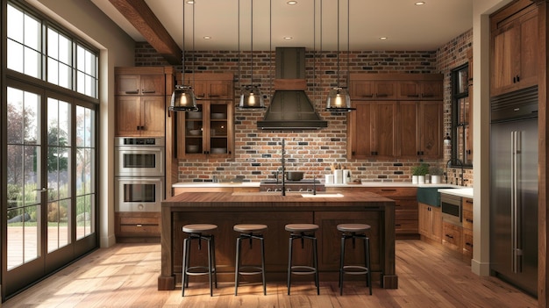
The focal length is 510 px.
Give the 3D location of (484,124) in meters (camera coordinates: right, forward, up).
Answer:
(2.32, 5.64, 0.33)

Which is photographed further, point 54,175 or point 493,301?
point 54,175

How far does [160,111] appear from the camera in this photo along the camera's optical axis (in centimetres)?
788

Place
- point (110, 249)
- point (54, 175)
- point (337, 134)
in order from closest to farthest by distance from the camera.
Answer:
point (54, 175) → point (110, 249) → point (337, 134)

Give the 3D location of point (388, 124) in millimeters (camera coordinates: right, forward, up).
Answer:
(1846, 8320, 485)

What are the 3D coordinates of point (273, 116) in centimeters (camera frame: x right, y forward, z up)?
(-2, 766, 56)

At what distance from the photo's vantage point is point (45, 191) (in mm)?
5535

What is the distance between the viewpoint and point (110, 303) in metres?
4.57

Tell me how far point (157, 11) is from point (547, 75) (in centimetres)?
451

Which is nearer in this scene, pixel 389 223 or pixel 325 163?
pixel 389 223

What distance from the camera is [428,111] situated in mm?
8320

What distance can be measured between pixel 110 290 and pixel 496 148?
4235 millimetres

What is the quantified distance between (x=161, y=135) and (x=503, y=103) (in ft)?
15.9

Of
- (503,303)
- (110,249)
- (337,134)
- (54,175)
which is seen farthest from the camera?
(337,134)

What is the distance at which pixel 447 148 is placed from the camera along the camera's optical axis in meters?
8.20

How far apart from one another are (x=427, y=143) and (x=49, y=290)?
594 cm

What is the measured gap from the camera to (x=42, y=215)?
548 cm

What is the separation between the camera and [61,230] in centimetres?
604

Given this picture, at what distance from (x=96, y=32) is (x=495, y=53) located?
489 centimetres

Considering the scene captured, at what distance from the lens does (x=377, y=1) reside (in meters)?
6.05

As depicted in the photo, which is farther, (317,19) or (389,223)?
(317,19)

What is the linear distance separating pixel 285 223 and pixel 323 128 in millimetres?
3332

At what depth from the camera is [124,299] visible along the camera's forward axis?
4691 mm
